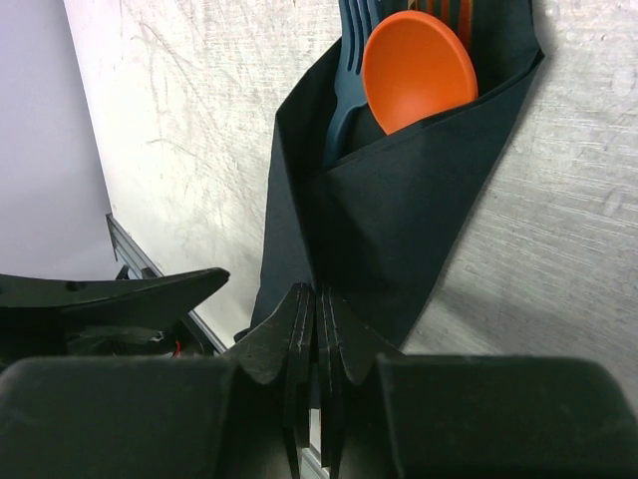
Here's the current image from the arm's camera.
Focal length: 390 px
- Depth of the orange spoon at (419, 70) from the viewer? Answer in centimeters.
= 11.2
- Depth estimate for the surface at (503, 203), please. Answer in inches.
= 4.7
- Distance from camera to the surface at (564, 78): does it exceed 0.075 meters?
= yes
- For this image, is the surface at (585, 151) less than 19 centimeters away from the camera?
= yes
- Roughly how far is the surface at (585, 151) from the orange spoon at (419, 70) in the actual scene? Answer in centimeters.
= 4.9
